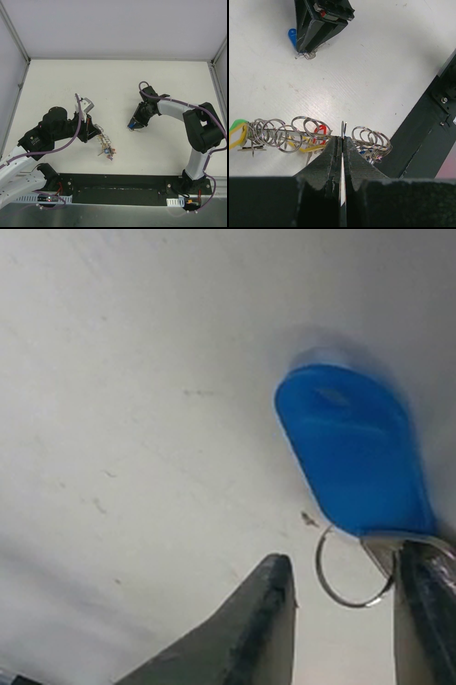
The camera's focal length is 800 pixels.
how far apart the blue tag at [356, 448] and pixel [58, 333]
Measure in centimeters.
approx. 6.4 centimeters

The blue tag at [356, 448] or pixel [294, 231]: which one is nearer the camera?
pixel [294, 231]

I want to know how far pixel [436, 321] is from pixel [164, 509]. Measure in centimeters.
approx. 11.2 centimeters

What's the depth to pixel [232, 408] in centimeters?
approx. 14.2 centimeters

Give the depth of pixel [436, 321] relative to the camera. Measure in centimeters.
approx. 9.8 centimeters

